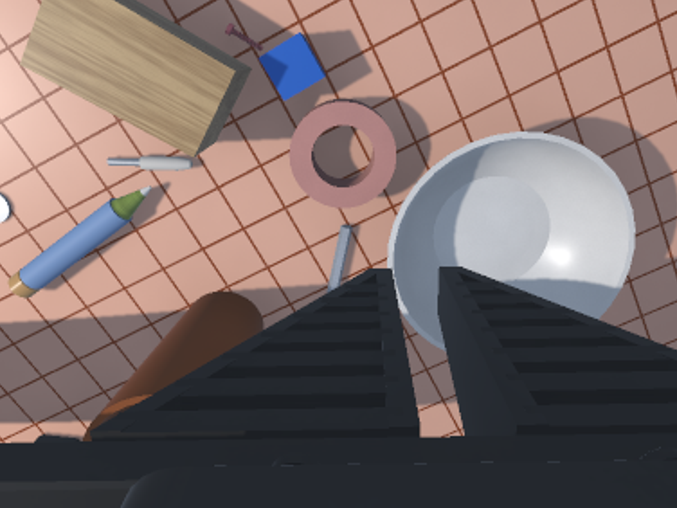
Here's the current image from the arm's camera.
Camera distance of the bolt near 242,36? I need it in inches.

Roughly 9.6 inches

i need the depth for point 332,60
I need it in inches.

Roughly 9.9 inches

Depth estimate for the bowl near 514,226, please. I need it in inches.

Roughly 11.0 inches

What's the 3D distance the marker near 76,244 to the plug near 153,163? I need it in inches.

Roughly 2.4 inches

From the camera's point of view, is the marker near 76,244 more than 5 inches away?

Yes

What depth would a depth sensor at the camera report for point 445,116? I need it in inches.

Roughly 10.3 inches

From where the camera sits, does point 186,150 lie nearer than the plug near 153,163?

Yes

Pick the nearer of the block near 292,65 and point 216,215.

The block near 292,65

